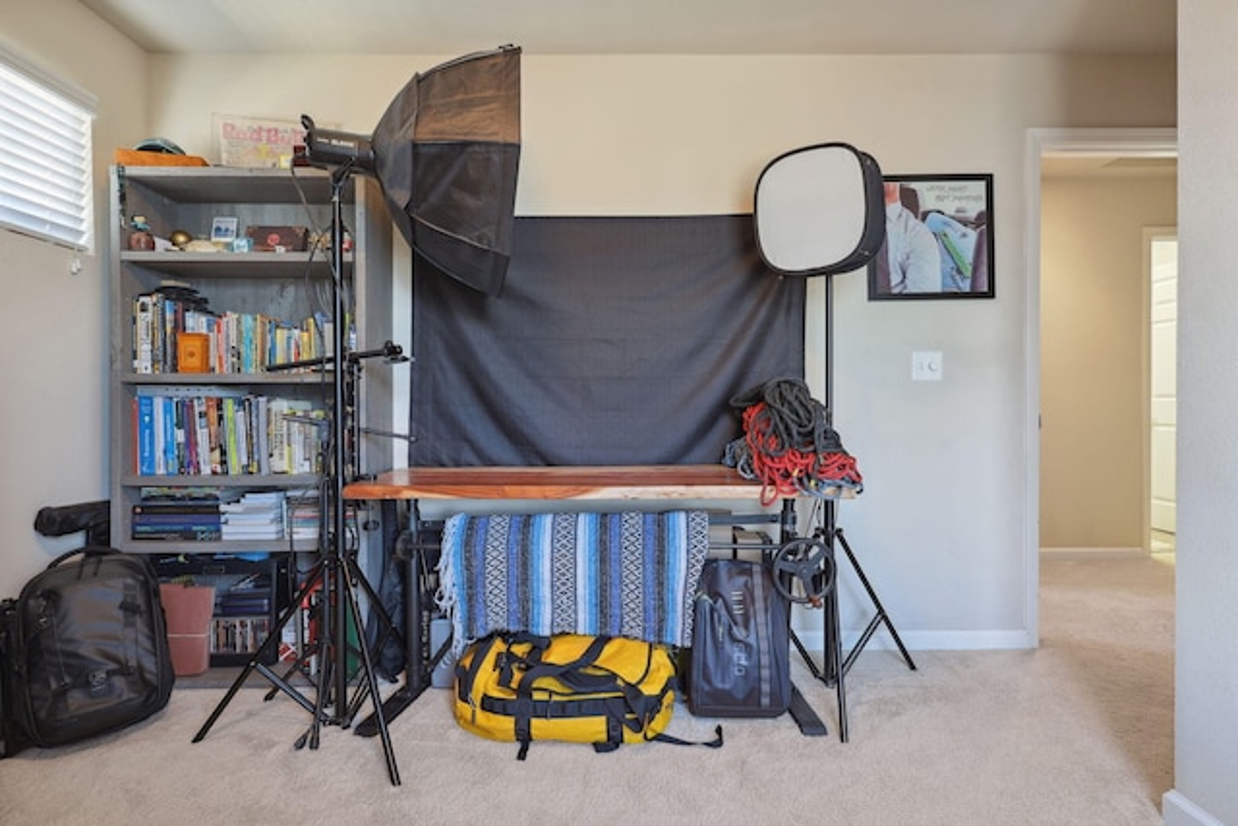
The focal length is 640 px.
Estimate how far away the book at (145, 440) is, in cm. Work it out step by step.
Edges: (144, 395), (144, 476)
Real size ~ 28.6 cm
Size in the image = 476 - 395 = 81 px
Depth = focal length * real size / size in the image = 640 * 28.6 / 81 = 226.0 cm
